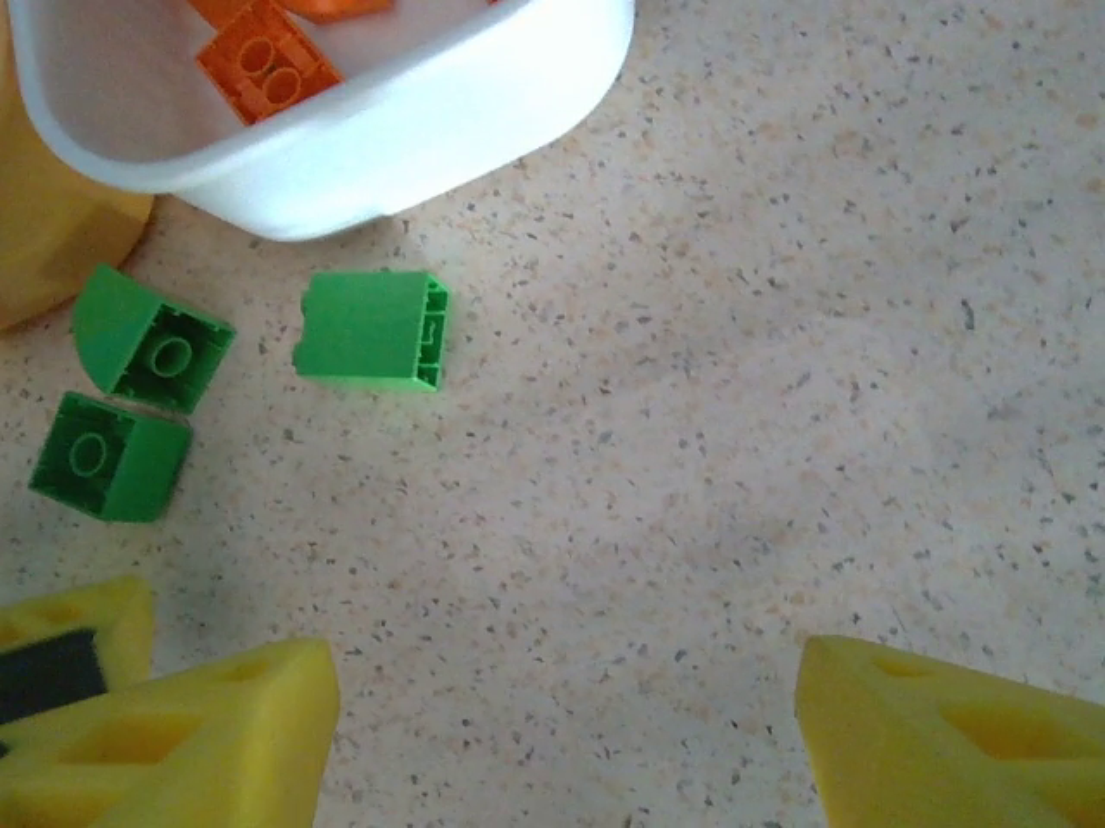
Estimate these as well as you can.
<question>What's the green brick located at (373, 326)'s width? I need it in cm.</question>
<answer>Probably around 4.0 cm.</answer>
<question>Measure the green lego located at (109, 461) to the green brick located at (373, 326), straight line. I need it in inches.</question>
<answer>It's about 3.6 in.</answer>
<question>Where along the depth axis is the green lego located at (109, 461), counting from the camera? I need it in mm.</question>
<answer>I'd say 198 mm.</answer>
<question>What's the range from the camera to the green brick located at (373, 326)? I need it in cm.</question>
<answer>18.9 cm or so.</answer>
